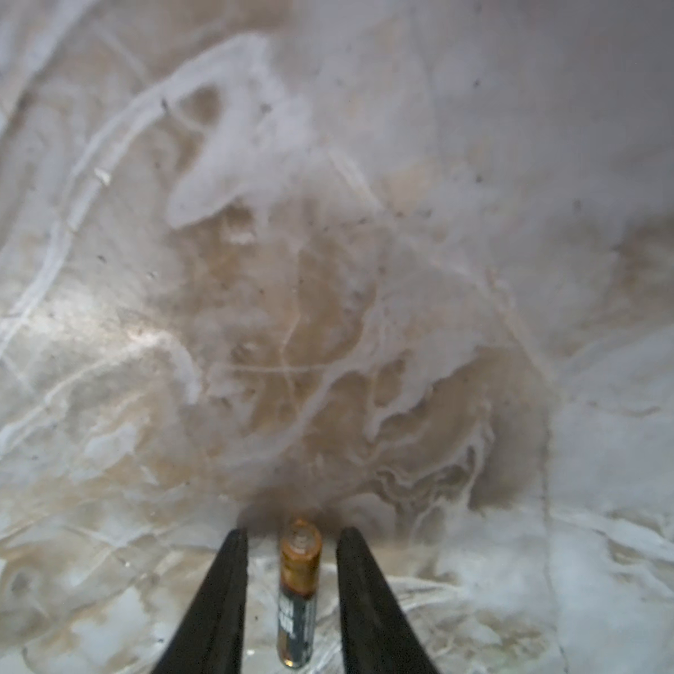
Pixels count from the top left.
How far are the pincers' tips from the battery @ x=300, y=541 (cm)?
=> It measures 0.3 cm.
